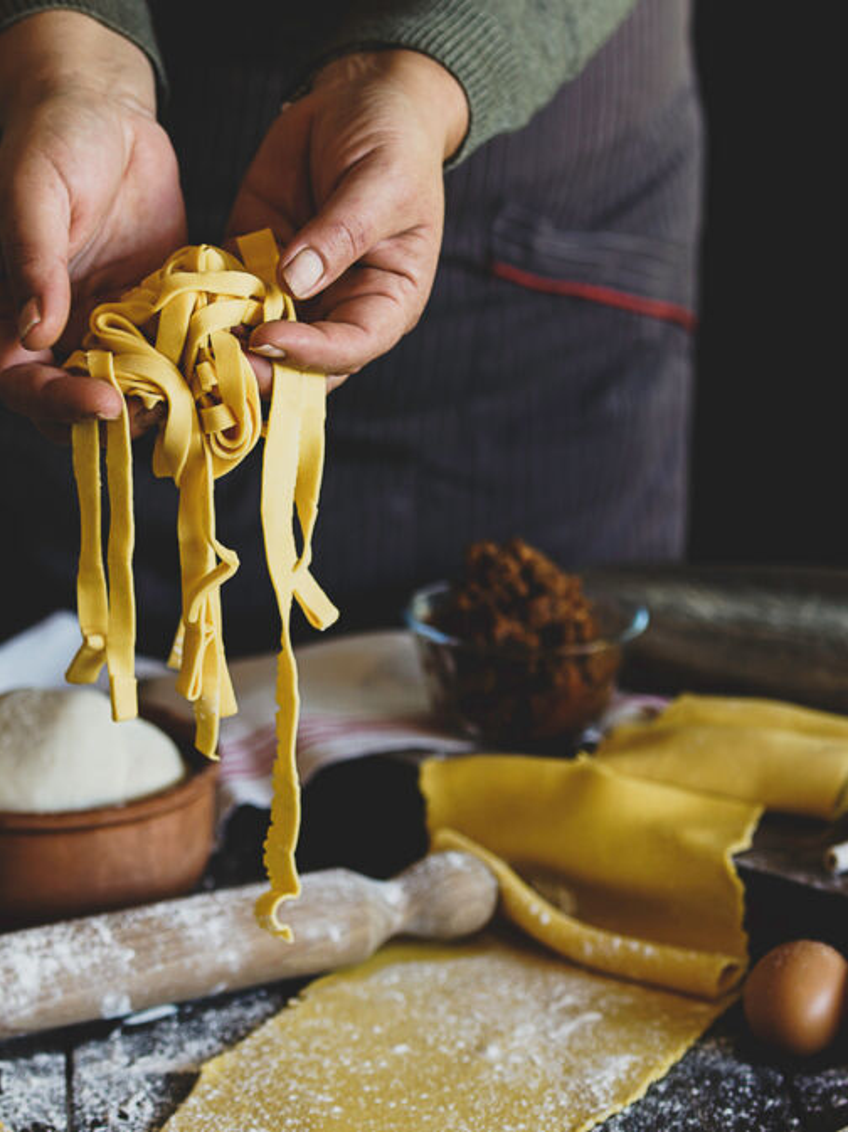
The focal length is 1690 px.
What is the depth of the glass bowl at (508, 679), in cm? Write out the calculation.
Endpoints: (408, 606), (644, 630)
Real size ≈ 19.2 cm
Size in pixels = √((644 - 408)² + (630 - 606)²) = 237 px
Distance from the camera = focal length × real size / size in pixels = 1690 × 19.2 / 237 = 136.9 cm
